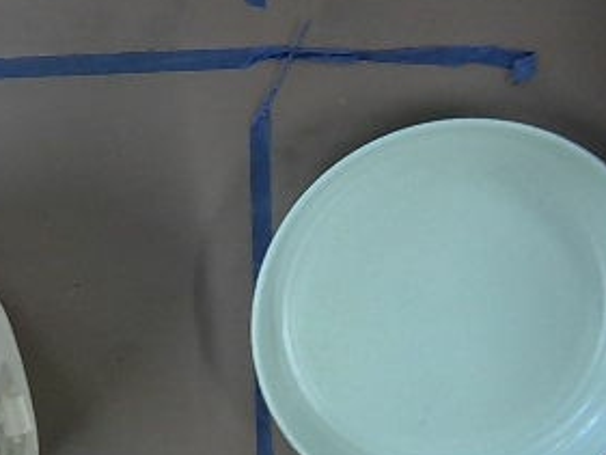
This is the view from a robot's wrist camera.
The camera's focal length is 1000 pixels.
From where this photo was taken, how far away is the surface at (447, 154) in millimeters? 484 millimetres.
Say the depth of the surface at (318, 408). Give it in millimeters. 508 millimetres.
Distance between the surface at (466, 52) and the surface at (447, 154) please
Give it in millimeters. 51 millimetres.
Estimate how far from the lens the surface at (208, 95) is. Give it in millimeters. 478 millimetres.
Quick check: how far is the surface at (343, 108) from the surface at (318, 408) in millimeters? 150 millimetres.
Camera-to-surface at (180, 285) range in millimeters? 498 millimetres.
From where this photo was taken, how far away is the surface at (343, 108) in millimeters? 488 millimetres.
